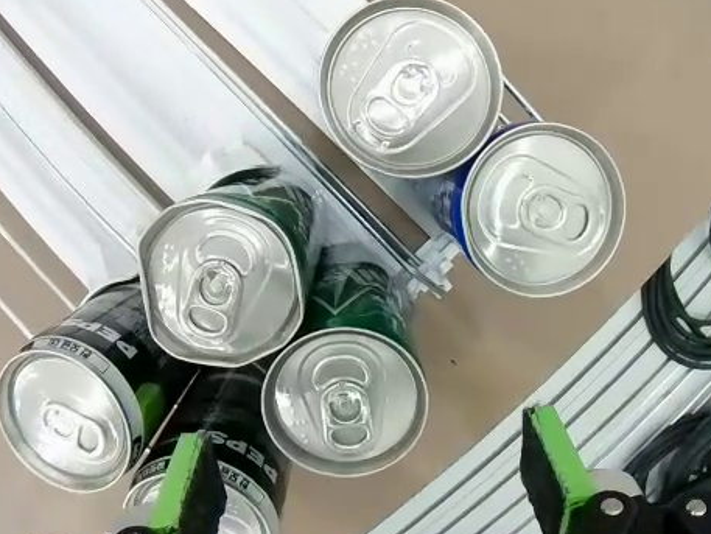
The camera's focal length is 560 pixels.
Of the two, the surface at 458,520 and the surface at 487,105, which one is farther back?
The surface at 458,520 is farther.
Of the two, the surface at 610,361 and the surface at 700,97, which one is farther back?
The surface at 610,361 is farther.
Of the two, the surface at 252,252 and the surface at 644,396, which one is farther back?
The surface at 644,396 is farther.
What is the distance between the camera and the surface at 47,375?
It's 0.161 m away.
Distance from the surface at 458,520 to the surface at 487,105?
About 0.466 m apart.
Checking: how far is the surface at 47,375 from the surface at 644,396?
Approximately 0.501 m.
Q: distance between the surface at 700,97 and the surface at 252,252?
Around 0.284 m.
